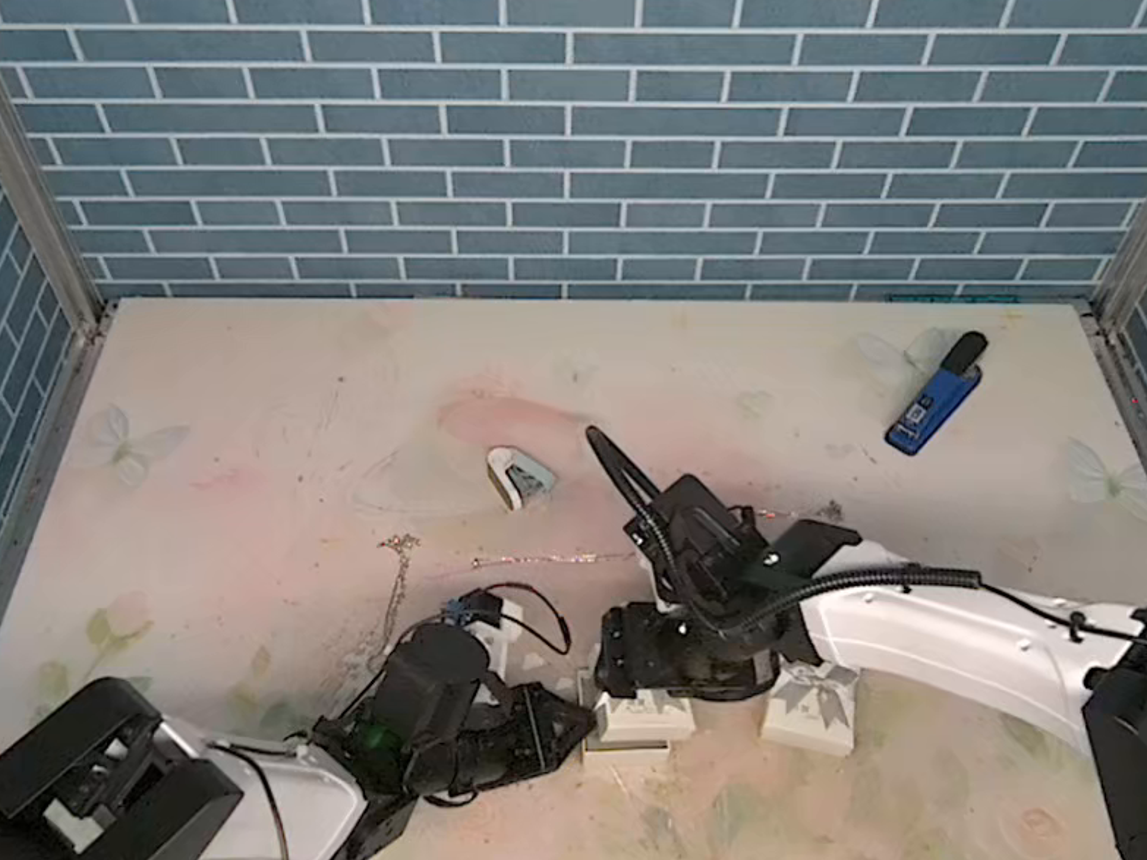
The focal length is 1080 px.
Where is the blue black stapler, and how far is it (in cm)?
(957, 371), 112.1 cm
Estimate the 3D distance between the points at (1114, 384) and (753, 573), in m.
0.74
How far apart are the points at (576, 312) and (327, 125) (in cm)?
34.4
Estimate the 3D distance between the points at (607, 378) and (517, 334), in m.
0.12
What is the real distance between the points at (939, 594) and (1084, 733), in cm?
11.2
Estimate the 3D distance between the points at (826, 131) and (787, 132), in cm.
4.0
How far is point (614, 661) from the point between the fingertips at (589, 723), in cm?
10.8
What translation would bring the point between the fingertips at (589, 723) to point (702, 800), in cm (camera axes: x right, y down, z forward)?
9.2, 6.2, -0.4
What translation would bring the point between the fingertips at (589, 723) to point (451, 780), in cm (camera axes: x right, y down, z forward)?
-10.1, 0.5, -12.0
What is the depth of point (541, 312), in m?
1.22
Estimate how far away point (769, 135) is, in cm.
110.5
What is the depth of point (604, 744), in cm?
87.0
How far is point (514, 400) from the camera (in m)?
1.16
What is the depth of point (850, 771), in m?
0.90
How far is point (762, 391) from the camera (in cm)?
116.3
